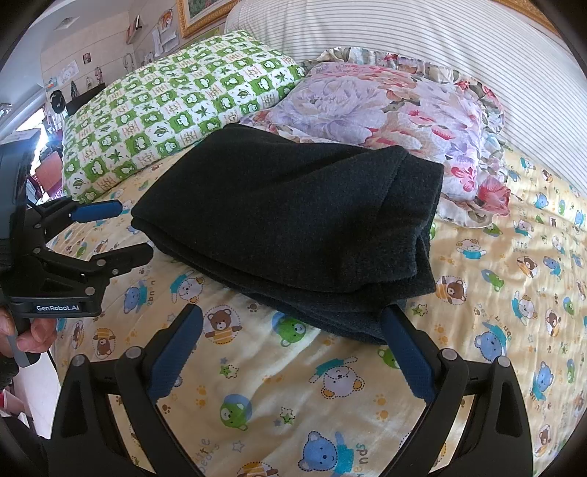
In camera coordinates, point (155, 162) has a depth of 36 centimetres.
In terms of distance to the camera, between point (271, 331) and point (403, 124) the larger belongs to point (403, 124).
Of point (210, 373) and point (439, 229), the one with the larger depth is point (439, 229).
